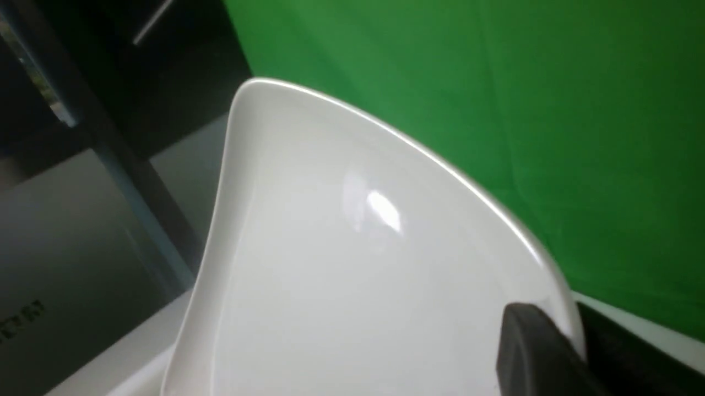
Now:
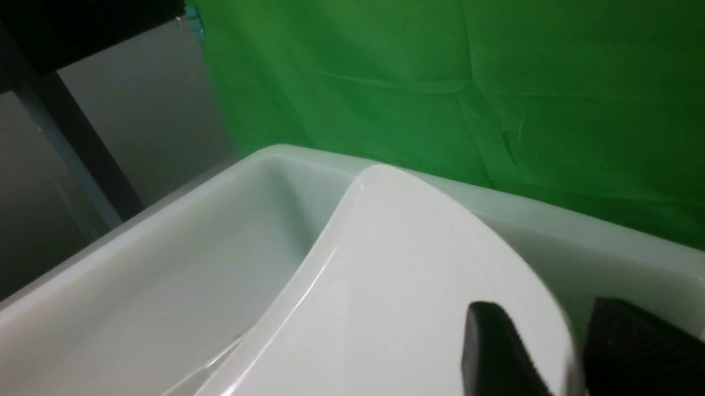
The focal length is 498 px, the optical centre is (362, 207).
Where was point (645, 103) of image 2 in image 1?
[659, 213]
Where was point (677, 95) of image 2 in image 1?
[685, 210]
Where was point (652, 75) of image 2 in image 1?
[663, 193]
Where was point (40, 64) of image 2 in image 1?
[139, 146]
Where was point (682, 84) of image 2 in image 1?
[688, 202]
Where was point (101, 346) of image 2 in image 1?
out of view
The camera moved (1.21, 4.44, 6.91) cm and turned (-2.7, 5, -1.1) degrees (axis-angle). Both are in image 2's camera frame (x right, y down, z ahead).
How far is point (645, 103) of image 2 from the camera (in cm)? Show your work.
Same point in image 1: (659, 213)
Lens distortion: small
With the camera's turn undone = (659, 213) rotated by (2.7, -5, 1.1) degrees = (603, 195)
Parallax in y = 195 - 103 = 92 px
Pixels from centre = 195 - 207 = -12 px
Depth = (focal length * move down - pixels from centre * move ahead) / parallax = (498 * 4.44 - (-12) * 6.91) / 92 = (2211.12 - (-82.92)) / 92 = 2294.04 / 92 = 24.9 cm
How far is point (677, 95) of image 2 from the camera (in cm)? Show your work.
Same point in image 1: (685, 210)
Lens distortion: small
With the camera's turn undone = (685, 210) rotated by (2.7, -5, 1.1) degrees = (627, 192)
Parallax in y = 192 - 95 = 97 px
Pixels from centre = 192 - 207 = -15 px
Depth = (focal length * move down - pixels from centre * move ahead) / parallax = (498 * 4.44 - (-15) * 6.91) / 97 = (2211.12 - (-103.65)) / 97 = 2314.77 / 97 = 23.9 cm
